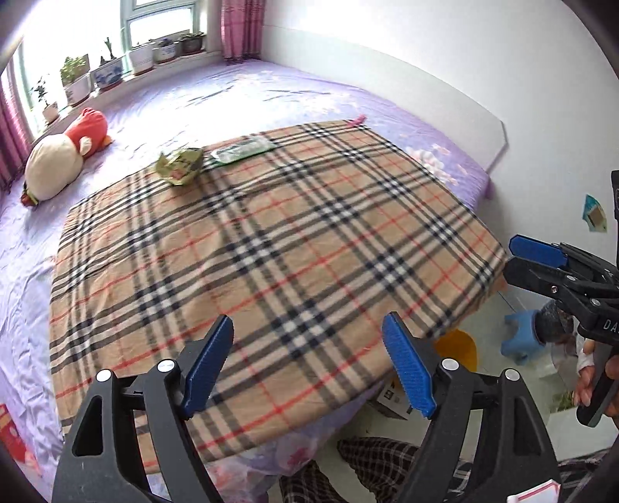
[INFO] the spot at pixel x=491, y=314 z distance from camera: 1059mm
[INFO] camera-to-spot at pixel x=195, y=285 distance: 192mm
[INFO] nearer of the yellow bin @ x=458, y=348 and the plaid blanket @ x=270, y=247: The plaid blanket
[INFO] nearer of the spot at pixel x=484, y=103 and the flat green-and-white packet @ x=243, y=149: The flat green-and-white packet @ x=243, y=149
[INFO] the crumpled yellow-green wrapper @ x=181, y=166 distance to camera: 241mm
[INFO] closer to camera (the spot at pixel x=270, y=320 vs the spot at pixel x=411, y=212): The spot at pixel x=270, y=320
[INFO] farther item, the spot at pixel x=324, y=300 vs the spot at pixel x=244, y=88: The spot at pixel x=244, y=88
